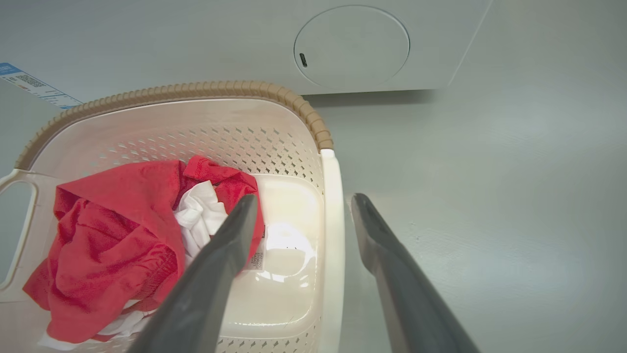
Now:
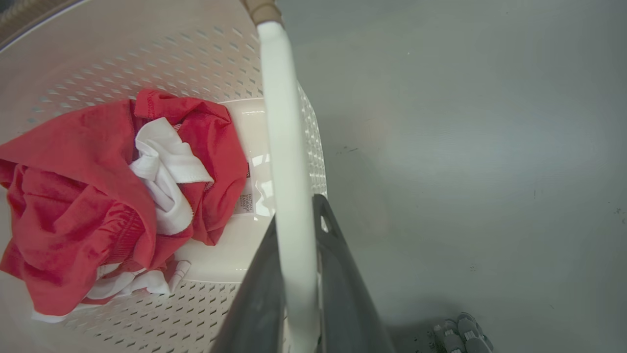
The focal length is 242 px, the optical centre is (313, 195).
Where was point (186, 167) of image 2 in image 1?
moved
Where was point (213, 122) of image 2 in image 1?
moved
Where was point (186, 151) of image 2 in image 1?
moved
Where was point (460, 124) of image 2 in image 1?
out of view
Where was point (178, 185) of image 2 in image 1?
moved
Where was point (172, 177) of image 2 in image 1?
moved
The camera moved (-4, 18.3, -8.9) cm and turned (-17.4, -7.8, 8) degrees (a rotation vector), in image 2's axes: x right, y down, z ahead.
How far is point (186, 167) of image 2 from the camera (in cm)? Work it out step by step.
In image 1: it moved, so can't triangulate
Depth by eye ≈ 19.1 cm
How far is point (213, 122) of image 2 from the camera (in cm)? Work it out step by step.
In image 1: it moved, so can't triangulate
Depth by eye ≈ 21.2 cm
